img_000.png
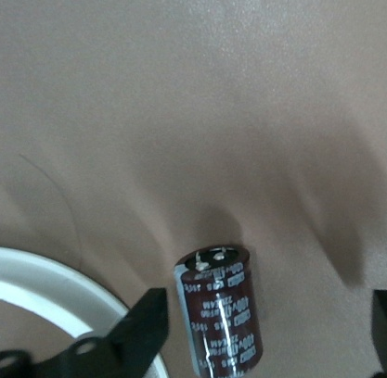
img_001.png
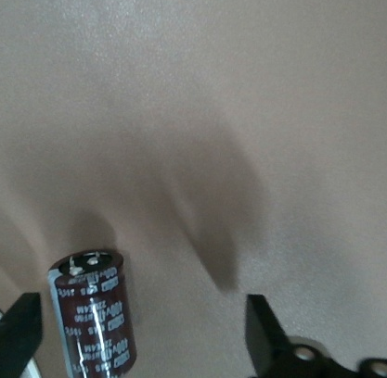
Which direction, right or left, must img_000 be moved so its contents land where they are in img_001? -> left
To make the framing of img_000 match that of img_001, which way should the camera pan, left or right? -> right
